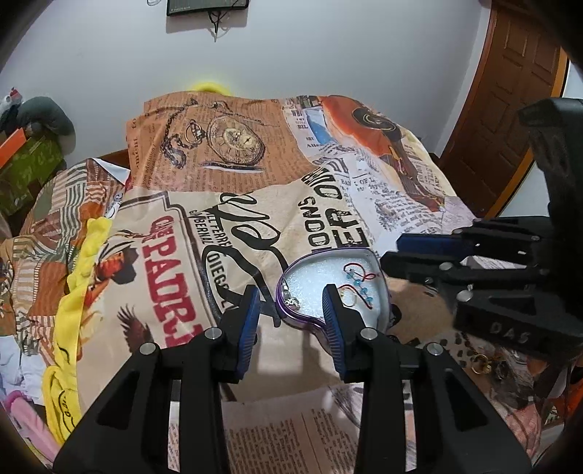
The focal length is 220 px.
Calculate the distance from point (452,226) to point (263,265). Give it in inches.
~11.7 inches
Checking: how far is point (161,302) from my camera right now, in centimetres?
~16.4 centimetres
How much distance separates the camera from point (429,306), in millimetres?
~180 millimetres
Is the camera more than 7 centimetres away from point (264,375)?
yes
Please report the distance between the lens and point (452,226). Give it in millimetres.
~291 millimetres
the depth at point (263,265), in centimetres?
~21.2 centimetres
